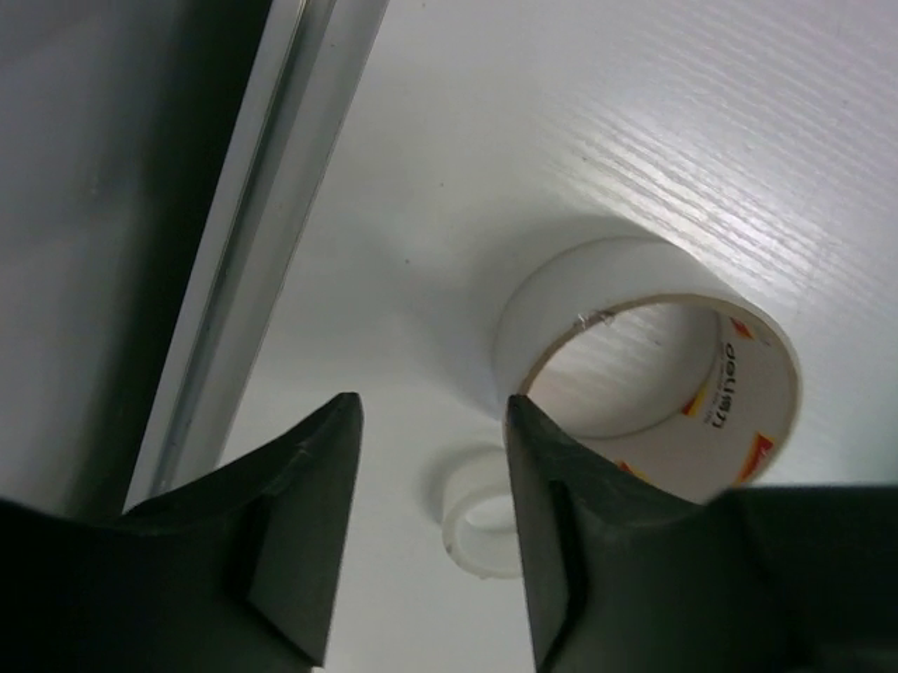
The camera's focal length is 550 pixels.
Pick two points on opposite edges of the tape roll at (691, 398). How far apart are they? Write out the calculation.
True size: about 8.9 cm
Edges: (522, 284), (786, 436)
Size in pixels = sqrt((786 - 522)^2 + (436 - 284)^2) = 305 px
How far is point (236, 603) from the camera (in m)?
0.07
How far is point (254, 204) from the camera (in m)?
0.17
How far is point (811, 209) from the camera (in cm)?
16.6
